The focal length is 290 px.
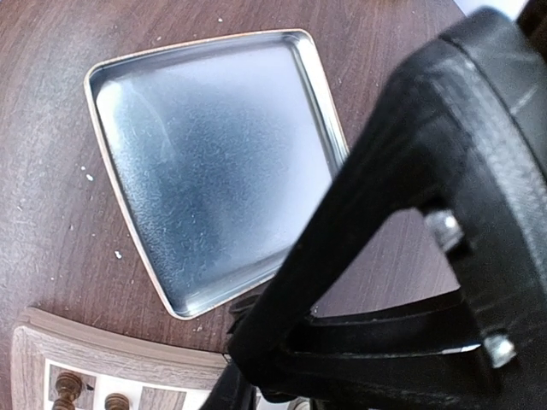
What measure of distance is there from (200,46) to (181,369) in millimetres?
213

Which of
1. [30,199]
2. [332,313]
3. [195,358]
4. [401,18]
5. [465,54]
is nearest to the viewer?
[465,54]

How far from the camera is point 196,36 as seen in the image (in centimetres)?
17.6

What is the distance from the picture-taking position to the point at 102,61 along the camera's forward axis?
0.442 ft

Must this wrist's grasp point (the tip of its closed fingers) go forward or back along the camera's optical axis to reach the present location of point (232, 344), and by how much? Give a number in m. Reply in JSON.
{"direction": "back", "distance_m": 0.023}

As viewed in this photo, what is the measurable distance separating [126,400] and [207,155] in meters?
0.17

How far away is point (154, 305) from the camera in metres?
0.17

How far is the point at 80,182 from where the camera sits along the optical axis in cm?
14.7

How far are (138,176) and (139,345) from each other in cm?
10.8

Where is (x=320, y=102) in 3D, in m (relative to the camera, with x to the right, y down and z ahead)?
(0.034, -0.081, 0.224)

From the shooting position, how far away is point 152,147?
16.7cm

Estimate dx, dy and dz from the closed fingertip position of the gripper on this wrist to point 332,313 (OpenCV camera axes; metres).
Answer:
(0.047, 0.044, 0.151)

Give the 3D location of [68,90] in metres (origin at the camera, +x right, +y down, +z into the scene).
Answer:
(-0.130, -0.069, 0.138)

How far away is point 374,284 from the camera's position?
267 mm

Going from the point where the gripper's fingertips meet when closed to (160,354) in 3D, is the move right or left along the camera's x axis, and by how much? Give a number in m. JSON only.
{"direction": "left", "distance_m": 0.076}

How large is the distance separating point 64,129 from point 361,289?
271mm

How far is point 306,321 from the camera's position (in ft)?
0.25

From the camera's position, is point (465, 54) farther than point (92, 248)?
No

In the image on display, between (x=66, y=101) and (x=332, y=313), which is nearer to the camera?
(x=66, y=101)

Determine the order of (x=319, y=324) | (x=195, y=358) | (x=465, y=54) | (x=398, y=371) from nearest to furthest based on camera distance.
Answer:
(x=465, y=54)
(x=398, y=371)
(x=319, y=324)
(x=195, y=358)

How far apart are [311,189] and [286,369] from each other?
6.80 inches

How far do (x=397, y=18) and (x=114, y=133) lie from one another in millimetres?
326

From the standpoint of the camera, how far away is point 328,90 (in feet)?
0.75

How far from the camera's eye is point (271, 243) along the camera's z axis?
209 millimetres

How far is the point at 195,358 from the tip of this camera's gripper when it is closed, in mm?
109

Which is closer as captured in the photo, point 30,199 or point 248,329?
point 248,329

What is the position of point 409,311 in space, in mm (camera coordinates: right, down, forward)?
(35, 29, 67)
